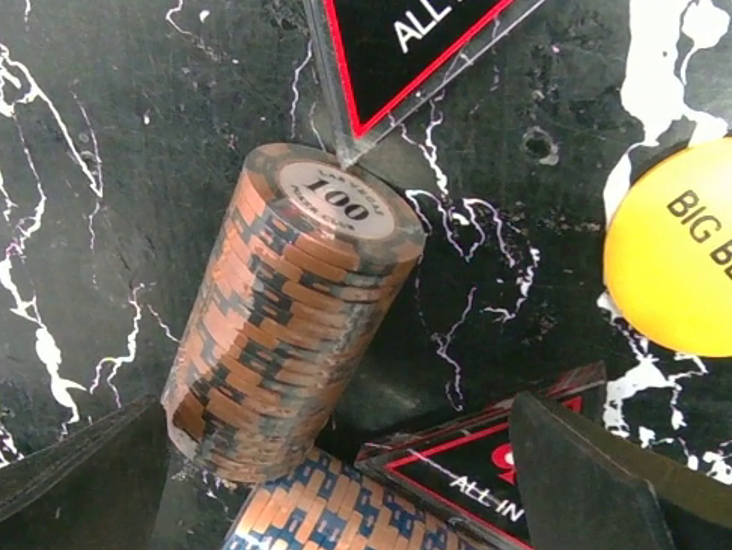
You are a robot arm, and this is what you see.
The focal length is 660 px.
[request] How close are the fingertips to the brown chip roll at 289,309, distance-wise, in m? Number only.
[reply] 0.033
